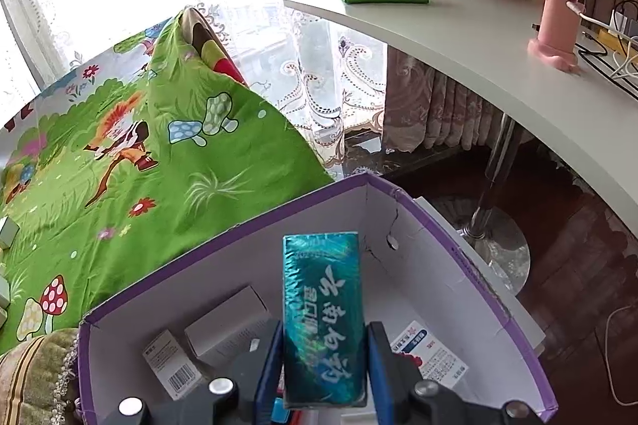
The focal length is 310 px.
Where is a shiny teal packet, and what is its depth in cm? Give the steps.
Location: (325, 330)
Endpoints: (283, 320), (363, 319)
Apparent size = √((363 - 283)² + (320 - 319)²) = 80 px
Real size ≈ 3.0 cm
Distance = focal length · real size / apparent size = 310 · 3.0 / 80 = 11.6 cm
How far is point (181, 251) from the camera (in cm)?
24.3
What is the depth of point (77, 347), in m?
0.198
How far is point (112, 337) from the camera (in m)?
0.239
